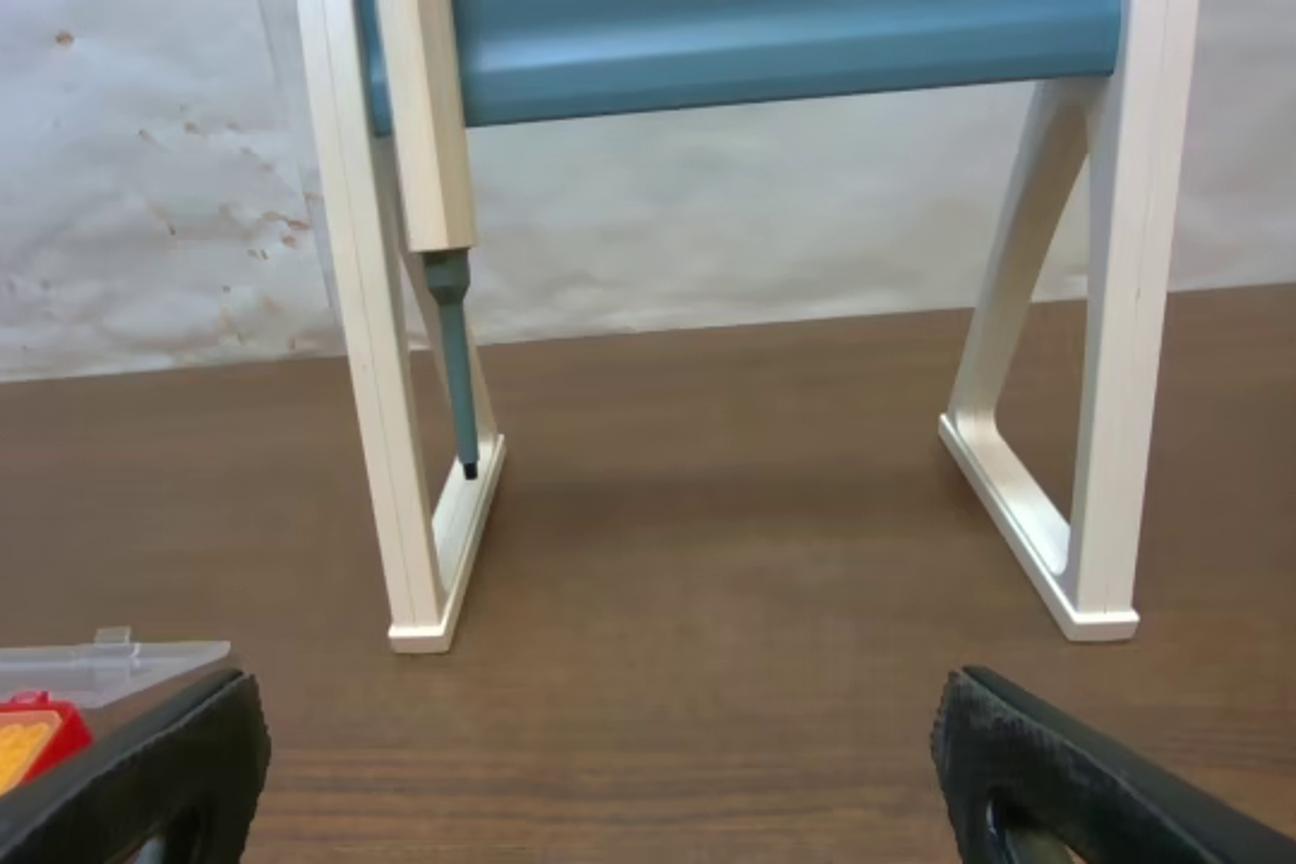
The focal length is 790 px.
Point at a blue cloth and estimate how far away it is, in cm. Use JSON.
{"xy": [562, 58], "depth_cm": 27.6}
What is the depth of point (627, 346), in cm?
59.3
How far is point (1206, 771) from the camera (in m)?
0.26
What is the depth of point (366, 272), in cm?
29.8
